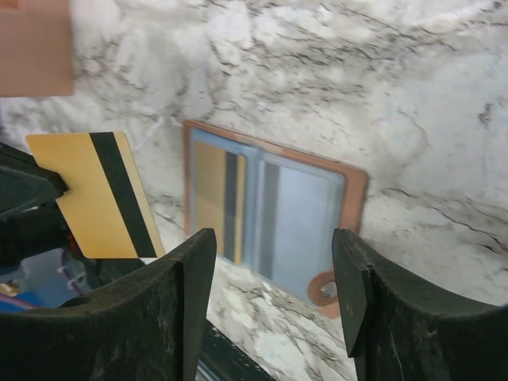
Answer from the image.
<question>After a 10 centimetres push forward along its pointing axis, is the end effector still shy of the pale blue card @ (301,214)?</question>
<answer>no</answer>
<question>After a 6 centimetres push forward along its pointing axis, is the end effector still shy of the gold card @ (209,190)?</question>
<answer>yes</answer>
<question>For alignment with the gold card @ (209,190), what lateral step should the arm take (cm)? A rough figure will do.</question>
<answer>6 centimetres to the left</answer>
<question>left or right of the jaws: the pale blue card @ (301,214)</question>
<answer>right</answer>
